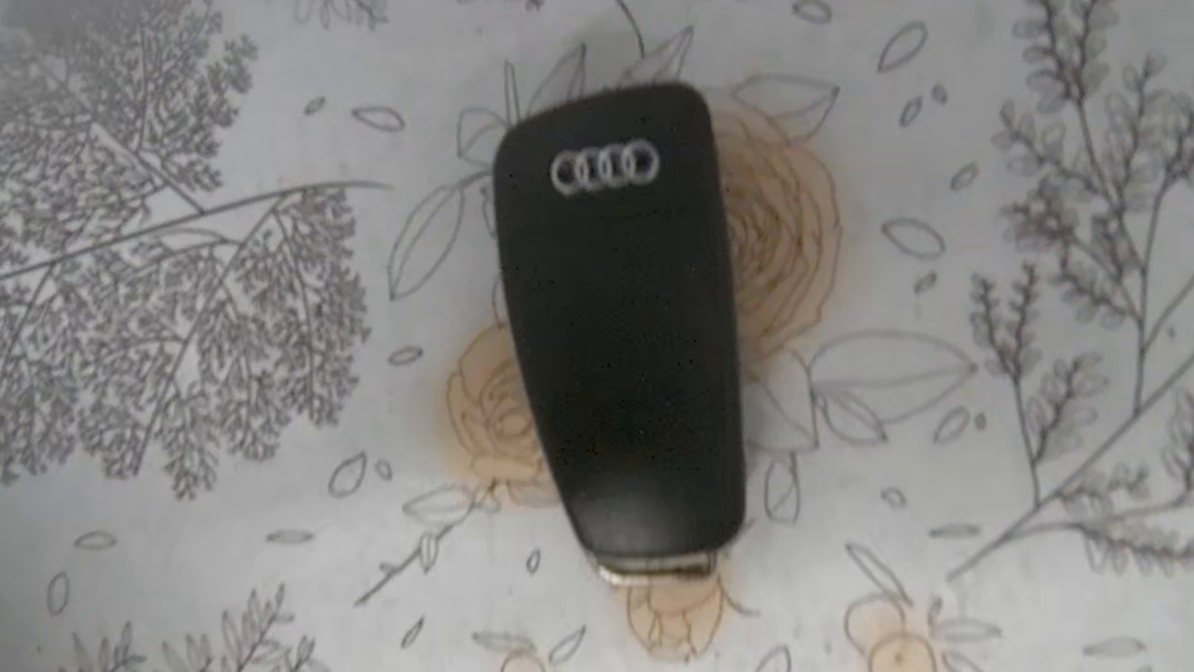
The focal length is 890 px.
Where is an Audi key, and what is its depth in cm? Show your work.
Location: (615, 329)
Opposite edges: (513, 352), (739, 320)
Size in pixels = sqrt((739 - 513)^2 + (352 - 320)^2) = 228 px
Physical size: about 3.3 cm
Distance from the camera = focal length * physical size / size in pixels = 890 * 3.3 / 228 = 12.9 cm
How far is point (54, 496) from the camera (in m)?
0.161
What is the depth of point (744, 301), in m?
0.146
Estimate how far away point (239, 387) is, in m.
0.156
